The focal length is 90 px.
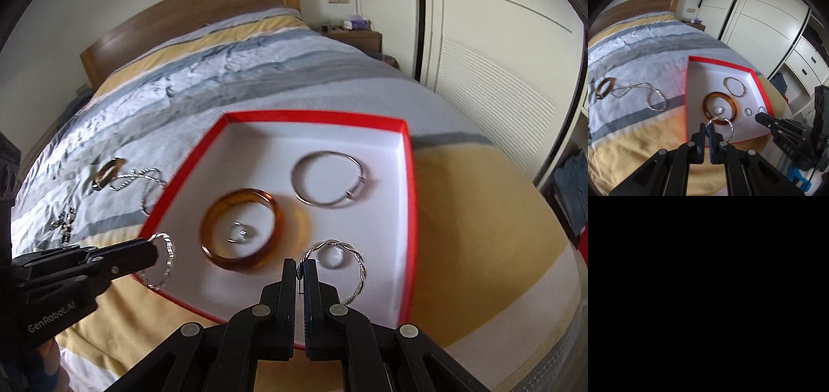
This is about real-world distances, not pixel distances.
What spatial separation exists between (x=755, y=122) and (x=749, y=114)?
26 mm

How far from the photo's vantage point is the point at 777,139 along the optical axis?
83mm

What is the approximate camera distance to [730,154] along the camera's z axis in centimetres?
6.1

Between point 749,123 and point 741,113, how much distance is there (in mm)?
29

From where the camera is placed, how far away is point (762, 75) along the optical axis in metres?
0.366

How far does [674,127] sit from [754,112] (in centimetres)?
19.5

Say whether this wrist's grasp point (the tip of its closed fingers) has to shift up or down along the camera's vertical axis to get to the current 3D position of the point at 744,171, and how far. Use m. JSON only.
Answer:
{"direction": "down", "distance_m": 0.020}

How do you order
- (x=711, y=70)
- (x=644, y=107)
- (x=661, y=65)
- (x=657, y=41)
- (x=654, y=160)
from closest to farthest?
(x=654, y=160)
(x=644, y=107)
(x=661, y=65)
(x=711, y=70)
(x=657, y=41)

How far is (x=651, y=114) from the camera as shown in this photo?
14.5 centimetres

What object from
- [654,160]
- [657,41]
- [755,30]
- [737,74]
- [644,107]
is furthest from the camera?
[755,30]

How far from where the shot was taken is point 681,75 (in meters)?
0.216

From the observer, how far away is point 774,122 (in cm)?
12.6

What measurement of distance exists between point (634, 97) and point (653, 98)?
0.148ft

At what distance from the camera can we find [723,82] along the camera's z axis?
240mm

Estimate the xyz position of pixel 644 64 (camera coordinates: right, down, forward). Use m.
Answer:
(-0.175, -0.103, 0.201)

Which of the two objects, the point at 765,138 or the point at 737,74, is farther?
the point at 737,74

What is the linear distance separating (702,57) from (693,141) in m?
0.205

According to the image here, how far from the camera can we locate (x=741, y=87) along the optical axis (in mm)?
254

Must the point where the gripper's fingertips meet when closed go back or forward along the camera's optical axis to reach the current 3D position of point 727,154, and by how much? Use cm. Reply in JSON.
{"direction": "back", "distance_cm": 7.0}

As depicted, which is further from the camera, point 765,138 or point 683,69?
point 683,69

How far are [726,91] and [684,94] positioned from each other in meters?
0.104

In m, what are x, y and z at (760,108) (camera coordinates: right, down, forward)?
(0.145, 0.018, 0.222)

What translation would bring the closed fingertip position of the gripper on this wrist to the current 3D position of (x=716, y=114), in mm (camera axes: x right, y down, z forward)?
(18, -8, 52)

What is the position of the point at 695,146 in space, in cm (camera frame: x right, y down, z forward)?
(-1.0, 3.8, 7.3)

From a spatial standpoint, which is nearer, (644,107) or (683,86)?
(644,107)

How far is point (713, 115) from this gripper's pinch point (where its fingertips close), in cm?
5.0

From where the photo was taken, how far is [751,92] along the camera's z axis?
25.7 centimetres
